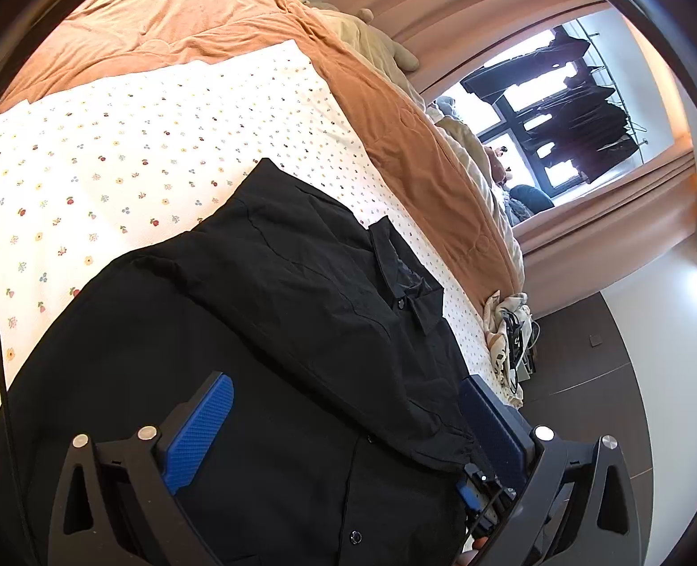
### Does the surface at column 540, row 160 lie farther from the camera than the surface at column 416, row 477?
Yep.

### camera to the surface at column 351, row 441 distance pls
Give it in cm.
Approximately 21.3 cm.

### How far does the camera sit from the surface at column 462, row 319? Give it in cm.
Approximately 58.6 cm.

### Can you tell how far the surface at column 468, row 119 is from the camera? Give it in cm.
Approximately 177.8 cm.

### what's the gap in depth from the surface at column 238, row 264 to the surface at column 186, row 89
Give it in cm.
Approximately 5.2 cm.

